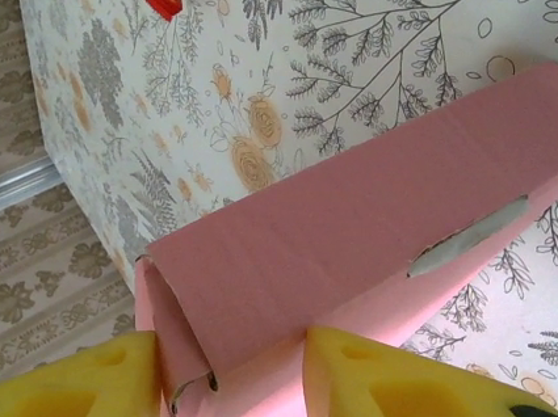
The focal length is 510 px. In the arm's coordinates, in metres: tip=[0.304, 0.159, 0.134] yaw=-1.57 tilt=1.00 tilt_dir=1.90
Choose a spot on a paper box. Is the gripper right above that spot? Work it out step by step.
Paper box: pixel (319, 248)
Going straight down, the gripper lands at: (234, 354)
Error right in the picture ≈ -0.004 m
Error up in the picture ≈ 0.011 m
Picture right, in the arm's axes = (cos(yaw), sin(yaw)) = (cos(-1.57), sin(-1.57)) = (0.001, -1.000)
Picture up, in the arm's axes = (-sin(yaw), cos(yaw)) = (1.000, 0.001)
Move = error right * picture right + error up * picture up = -0.004 * (0.001, -1.000) + 0.011 * (1.000, 0.001) = (0.011, 0.004) m
New position = tip + move = (0.304, 0.159) + (0.011, 0.004) = (0.315, 0.163) m
Length of the move = sqrt(0.011^2 + 0.004^2) = 0.012 m
Lined up (within 0.02 m)? 0.012 < 0.02, so yes
